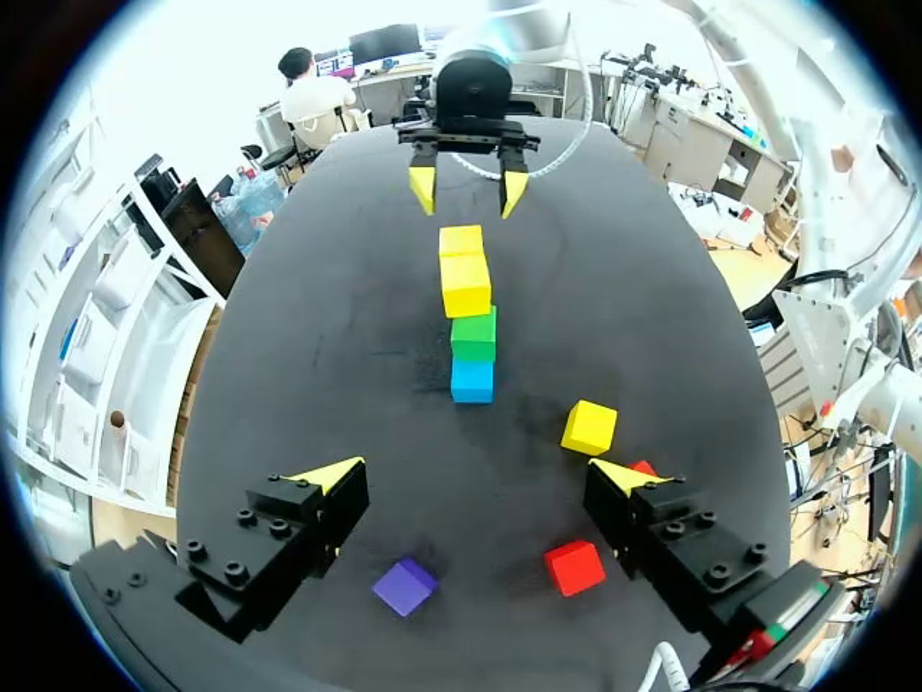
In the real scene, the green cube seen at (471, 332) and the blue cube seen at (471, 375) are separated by 34 mm, point to point.
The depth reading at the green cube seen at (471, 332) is 203 mm.
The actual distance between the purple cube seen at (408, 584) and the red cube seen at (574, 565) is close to 107 mm.
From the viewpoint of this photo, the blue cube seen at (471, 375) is 219 mm away.
